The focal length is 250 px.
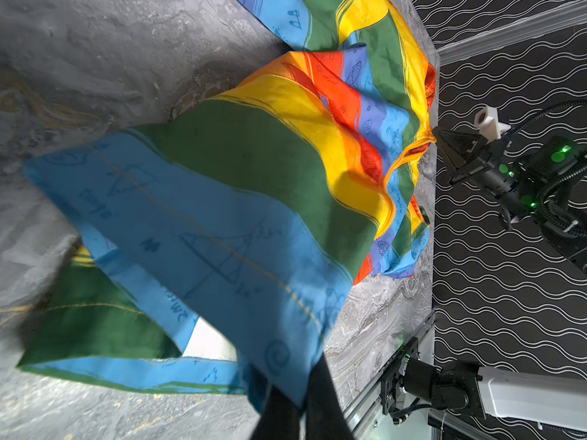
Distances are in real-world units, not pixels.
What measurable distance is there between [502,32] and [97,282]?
3.133ft

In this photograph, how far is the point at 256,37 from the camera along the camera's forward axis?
21.8 cm

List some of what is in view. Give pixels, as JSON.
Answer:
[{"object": "fabric", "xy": [225, 212]}]

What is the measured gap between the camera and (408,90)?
342 mm

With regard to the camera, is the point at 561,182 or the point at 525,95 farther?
the point at 525,95

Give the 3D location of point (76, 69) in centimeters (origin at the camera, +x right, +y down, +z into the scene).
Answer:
(-11.9, -7.7, 13.6)

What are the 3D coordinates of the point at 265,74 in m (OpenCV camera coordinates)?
(-0.021, -0.101, 0.177)

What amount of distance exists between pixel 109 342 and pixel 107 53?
0.15 meters

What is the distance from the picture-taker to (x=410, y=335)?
0.58 m

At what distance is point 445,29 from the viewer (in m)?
0.62

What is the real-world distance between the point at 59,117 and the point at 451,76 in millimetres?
921

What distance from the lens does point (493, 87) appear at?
640 millimetres

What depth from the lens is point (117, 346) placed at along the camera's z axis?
13.8 cm

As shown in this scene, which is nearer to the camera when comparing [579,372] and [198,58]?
[198,58]

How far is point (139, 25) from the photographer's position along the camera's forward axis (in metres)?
0.15

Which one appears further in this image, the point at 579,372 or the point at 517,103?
the point at 517,103

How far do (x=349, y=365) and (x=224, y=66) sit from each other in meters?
0.40

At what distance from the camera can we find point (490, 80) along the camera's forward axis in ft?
2.12
